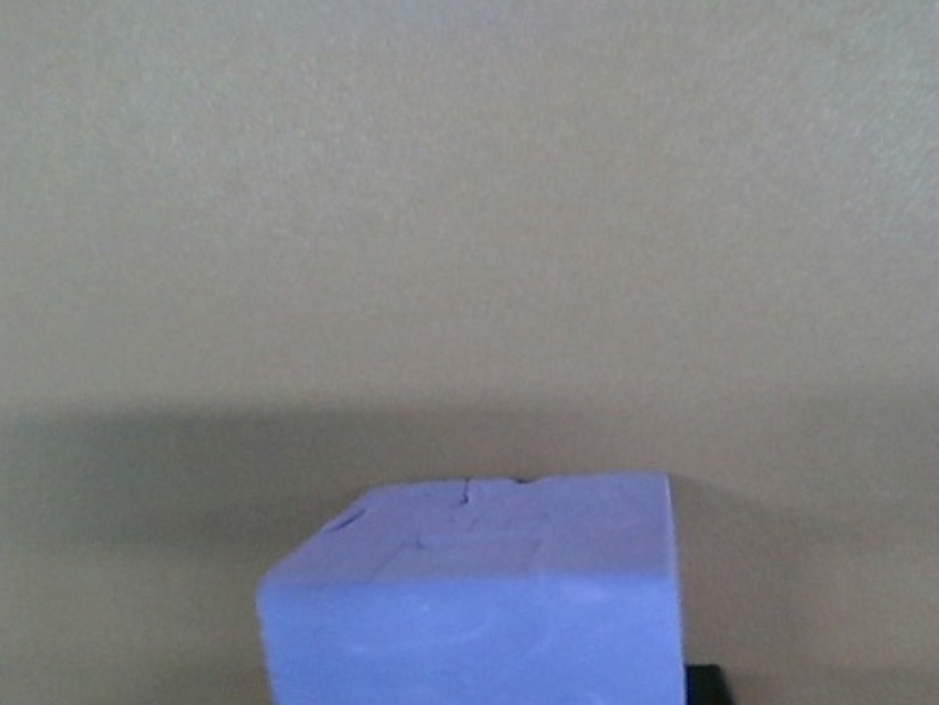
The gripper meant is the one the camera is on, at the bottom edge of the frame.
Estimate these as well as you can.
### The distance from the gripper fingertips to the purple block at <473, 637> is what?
0.052 meters

